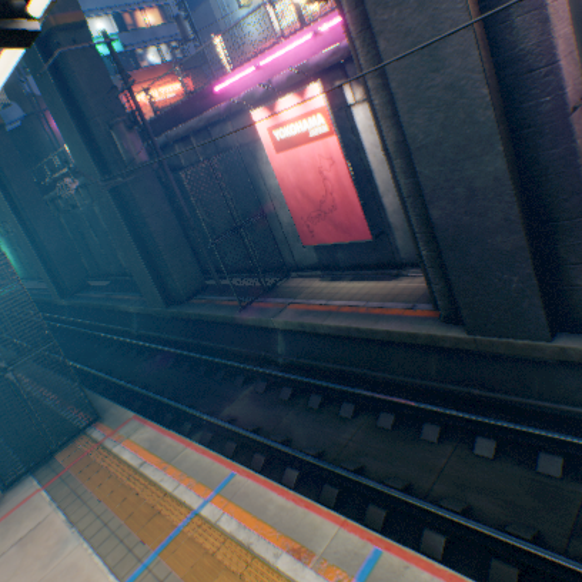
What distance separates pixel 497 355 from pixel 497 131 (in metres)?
4.40

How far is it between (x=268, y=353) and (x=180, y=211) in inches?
334

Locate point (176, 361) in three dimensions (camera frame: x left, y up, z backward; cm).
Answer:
(416, -246, -1634)

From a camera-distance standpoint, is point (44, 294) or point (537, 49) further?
point (44, 294)

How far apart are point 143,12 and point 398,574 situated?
138ft

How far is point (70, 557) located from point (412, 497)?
5750 mm

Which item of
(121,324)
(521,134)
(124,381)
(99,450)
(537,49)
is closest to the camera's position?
(537,49)

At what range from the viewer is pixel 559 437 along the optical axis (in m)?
7.76

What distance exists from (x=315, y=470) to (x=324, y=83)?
913 cm

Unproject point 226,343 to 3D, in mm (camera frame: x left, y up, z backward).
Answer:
(2298, -1729, -15848)

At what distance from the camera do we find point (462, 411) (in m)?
9.49

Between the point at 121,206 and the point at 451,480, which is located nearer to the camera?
the point at 451,480

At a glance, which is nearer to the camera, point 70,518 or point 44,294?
point 70,518

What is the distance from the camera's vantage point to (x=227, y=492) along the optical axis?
26.1 feet

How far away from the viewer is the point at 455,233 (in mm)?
8453

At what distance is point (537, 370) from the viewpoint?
884 cm

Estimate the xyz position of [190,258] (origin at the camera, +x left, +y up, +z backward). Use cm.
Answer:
(415, 137, -1828)

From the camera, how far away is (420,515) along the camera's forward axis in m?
7.64

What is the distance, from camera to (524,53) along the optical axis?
6.64 metres

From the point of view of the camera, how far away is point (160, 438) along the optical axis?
33.2 feet

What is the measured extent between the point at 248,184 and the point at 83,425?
29.4ft

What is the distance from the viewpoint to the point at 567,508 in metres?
7.13

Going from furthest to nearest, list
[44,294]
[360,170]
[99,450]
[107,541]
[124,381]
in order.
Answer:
[44,294], [124,381], [360,170], [99,450], [107,541]
